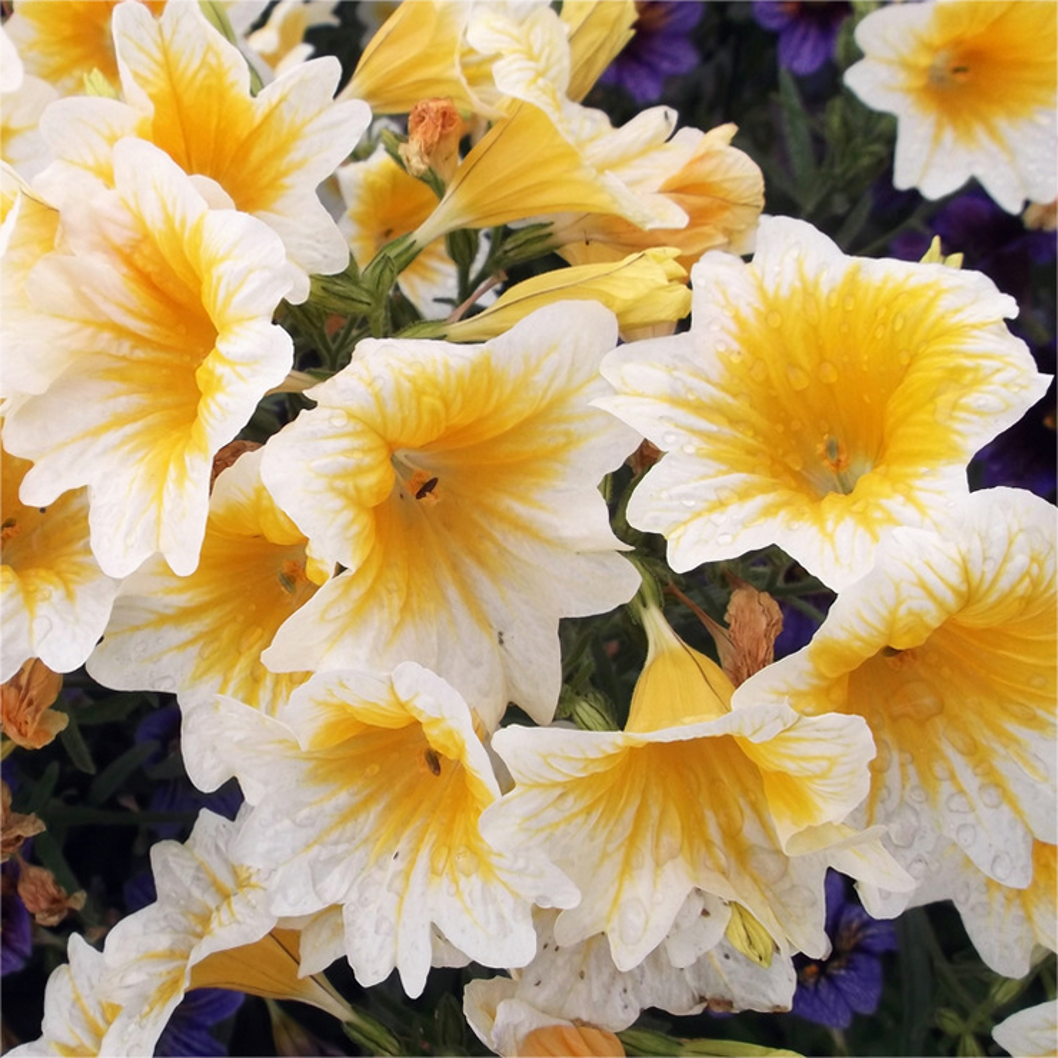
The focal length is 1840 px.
1. Would the trumpet-shaped flower @ 818,402 go between two walls 100 millimetres apart?
(1) Yes
(2) No
(1)
2. How wide should I open the fingers to get around the yellow flower tube @ 606,285 (mm)?
10 millimetres
3. How far back from the lens is the purple flower @ 844,962?
(1) 712 millimetres
(2) 325 millimetres
(2)
